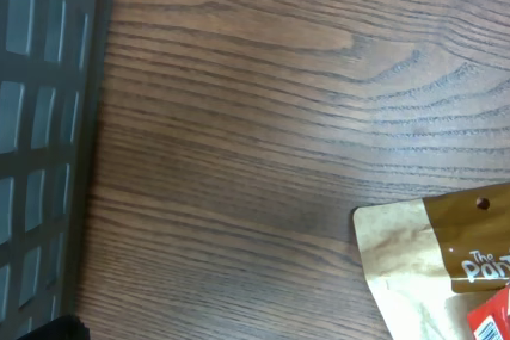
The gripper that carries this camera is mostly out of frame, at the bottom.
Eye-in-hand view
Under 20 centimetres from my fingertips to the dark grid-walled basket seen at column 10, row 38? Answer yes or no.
Yes.
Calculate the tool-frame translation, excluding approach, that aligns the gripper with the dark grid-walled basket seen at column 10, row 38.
Left: 10.1 centimetres, then up: 6.4 centimetres.
